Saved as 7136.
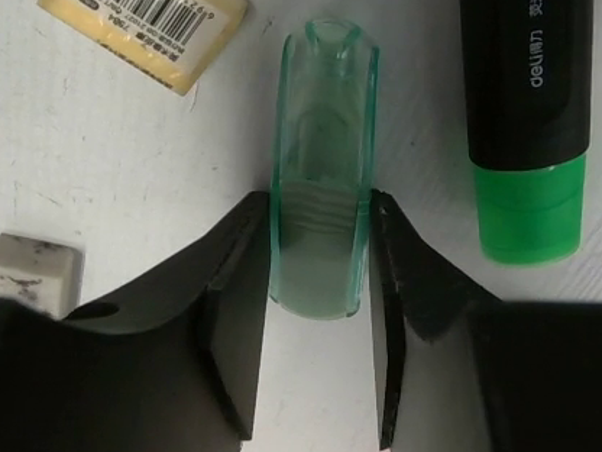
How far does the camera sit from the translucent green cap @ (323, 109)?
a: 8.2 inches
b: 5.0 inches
b
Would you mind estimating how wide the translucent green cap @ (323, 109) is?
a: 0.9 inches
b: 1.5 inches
a
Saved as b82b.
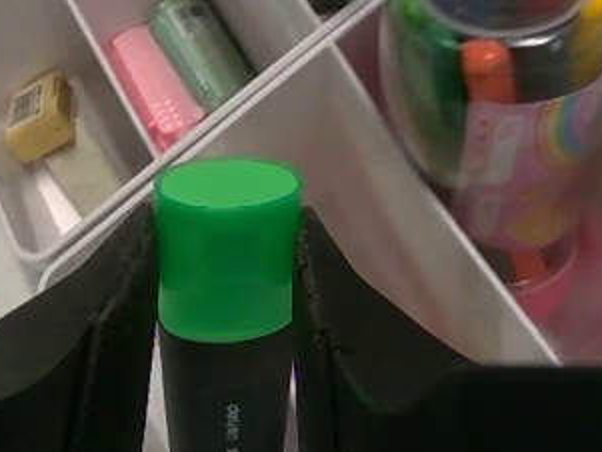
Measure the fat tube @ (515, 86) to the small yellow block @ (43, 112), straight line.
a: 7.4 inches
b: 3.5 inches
a
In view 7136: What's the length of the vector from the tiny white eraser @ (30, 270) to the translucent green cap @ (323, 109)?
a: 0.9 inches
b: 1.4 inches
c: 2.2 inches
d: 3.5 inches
d
